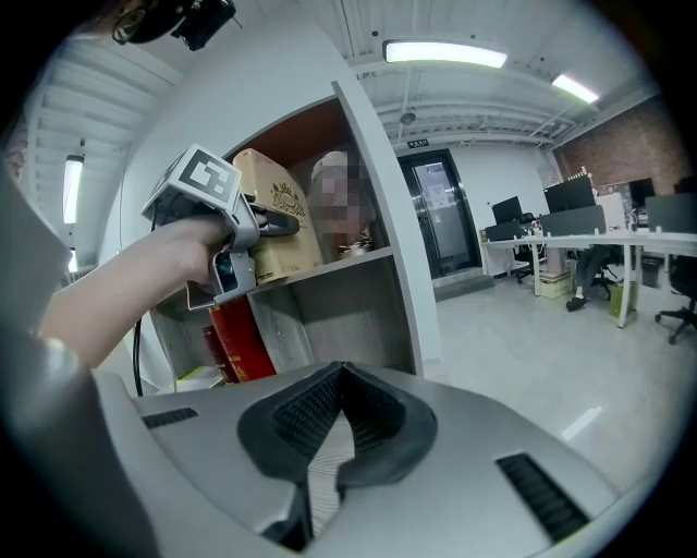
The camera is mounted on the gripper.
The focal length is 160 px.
Which is nearer to us in this shot, the book at column 285, row 253 or the spot at column 285, row 153?
=> The book at column 285, row 253
Tell me the distance between the camera and the spot at column 445, row 198.
=> 94.7 in
Give me the range from the camera to the spot at column 338, row 315.
=> 15.1 in
